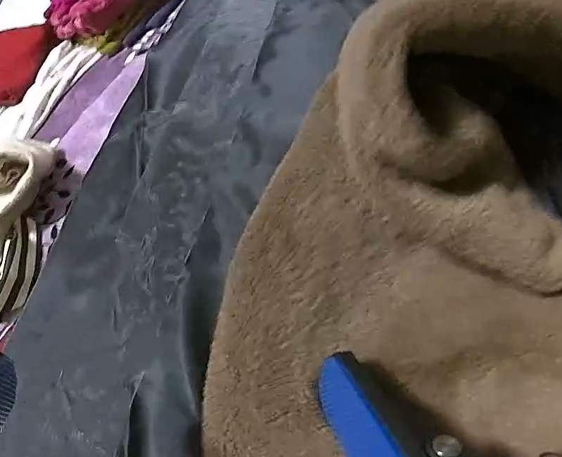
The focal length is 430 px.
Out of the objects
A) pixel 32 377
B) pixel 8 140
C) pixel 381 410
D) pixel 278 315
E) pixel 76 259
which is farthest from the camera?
pixel 8 140

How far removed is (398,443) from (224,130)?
6.97 inches

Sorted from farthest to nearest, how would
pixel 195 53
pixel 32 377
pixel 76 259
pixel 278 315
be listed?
pixel 195 53 > pixel 76 259 > pixel 32 377 > pixel 278 315

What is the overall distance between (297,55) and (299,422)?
192 millimetres

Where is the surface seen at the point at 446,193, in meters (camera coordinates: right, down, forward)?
(0.049, -0.010, 0.119)

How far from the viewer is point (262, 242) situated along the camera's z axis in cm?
13.6

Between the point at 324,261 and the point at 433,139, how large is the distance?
49mm

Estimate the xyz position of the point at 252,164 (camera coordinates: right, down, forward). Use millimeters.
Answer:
(-12, -29, 198)

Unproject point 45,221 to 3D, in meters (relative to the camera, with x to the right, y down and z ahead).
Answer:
(-0.388, -0.013, 0.642)

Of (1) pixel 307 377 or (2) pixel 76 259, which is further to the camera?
(2) pixel 76 259

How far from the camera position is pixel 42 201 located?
669 mm

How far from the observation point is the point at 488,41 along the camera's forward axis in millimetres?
110

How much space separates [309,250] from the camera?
134 mm

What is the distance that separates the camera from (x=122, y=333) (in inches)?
6.78

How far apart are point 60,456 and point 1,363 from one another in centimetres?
8.6

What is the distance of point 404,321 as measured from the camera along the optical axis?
121 millimetres

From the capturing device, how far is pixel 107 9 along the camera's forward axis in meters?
0.762

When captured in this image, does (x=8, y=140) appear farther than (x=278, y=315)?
Yes

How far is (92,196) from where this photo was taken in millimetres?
232

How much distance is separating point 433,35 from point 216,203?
122 millimetres

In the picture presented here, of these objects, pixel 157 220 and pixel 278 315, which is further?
pixel 157 220

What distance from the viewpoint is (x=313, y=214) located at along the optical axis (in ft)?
0.447

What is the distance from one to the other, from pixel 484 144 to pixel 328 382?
7.9 cm
